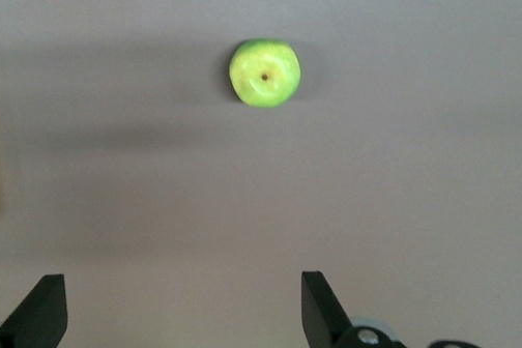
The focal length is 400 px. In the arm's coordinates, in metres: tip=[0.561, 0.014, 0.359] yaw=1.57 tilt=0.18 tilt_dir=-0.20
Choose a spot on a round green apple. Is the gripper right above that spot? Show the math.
Round green apple: at (264, 67)
Going straight down, the gripper lands at: (209, 98)
Offset right in the image ≈ 0.062 m
Offset up in the image ≈ 0.047 m
Image right, in the arm's axes = (cos(yaw), sin(yaw)) = (cos(1.57), sin(1.57)) = (0.001, 1.000)
Image up, in the arm's axes = (-sin(yaw), cos(yaw)) = (-1.000, 0.001)
Move = offset right * image right + offset up * image up = 0.062 * (0.001, 1.000) + 0.047 * (-1.000, 0.001) = (-0.047, 0.062) m
New position = tip + move = (0.561, 0.014) + (-0.047, 0.062) = (0.514, 0.076) m
Length of the move = sqrt((-0.047)^2 + 0.062^2) = 0.078 m
Lined up (within 0.02 m)? 0.078 >= 0.02, so no
